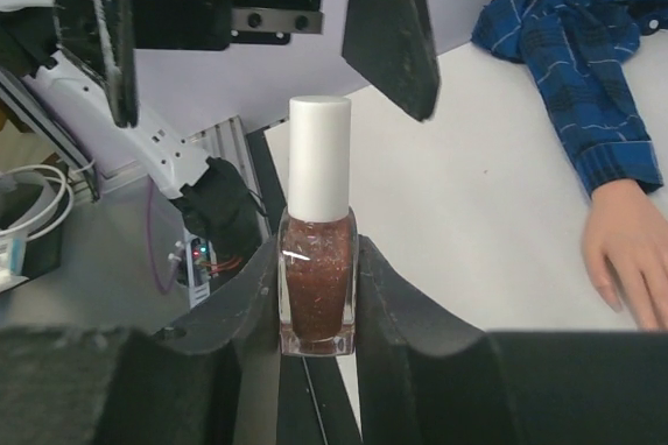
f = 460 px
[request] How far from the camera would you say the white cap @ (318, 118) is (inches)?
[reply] 4.3
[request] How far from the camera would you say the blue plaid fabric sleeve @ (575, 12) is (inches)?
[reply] 27.0
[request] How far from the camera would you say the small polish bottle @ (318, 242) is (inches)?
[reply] 4.4
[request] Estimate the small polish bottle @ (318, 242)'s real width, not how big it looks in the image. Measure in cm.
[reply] 2.0
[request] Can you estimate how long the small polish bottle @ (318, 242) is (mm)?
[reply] 67
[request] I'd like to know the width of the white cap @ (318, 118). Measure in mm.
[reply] 15
